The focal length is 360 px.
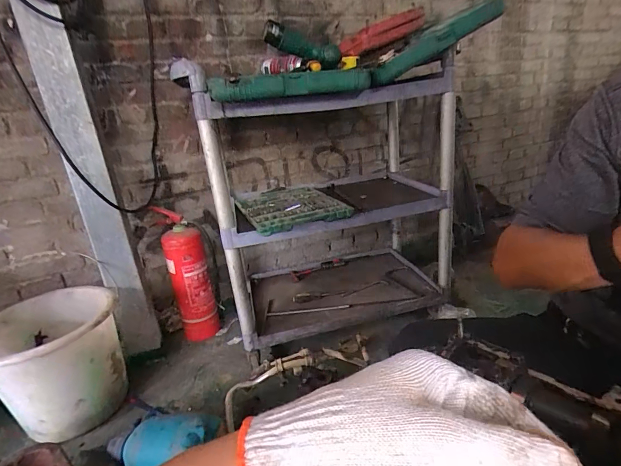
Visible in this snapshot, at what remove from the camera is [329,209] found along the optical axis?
0.963 m

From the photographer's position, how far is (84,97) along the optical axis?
922 millimetres

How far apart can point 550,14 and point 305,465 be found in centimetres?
273.0

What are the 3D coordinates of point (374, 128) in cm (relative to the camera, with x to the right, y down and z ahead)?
(26.2, -42.4, 142.4)

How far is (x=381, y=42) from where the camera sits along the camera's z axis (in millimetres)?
951

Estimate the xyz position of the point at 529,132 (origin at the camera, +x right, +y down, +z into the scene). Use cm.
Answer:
(123.9, -56.8, 195.0)

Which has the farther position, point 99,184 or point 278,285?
point 278,285

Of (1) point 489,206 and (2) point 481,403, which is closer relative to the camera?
(2) point 481,403

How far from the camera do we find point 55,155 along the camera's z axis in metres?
1.099

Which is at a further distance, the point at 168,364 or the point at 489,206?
the point at 489,206

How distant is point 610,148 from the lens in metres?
0.416

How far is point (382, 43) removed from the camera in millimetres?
957

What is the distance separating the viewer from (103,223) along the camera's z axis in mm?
1022

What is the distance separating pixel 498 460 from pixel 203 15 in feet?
4.055

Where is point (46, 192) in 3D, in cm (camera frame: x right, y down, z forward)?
(-80.3, -12.4, 112.4)

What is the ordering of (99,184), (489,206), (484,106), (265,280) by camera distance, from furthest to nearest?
1. (484,106)
2. (489,206)
3. (265,280)
4. (99,184)

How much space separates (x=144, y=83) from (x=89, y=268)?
25.36 inches

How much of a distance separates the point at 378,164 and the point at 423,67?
1.482 feet

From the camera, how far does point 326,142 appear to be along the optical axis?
1393mm

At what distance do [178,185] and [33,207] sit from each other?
42.0 cm

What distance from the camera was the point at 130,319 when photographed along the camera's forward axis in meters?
1.134

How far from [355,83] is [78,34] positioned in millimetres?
675

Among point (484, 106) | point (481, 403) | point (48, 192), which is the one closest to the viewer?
point (481, 403)
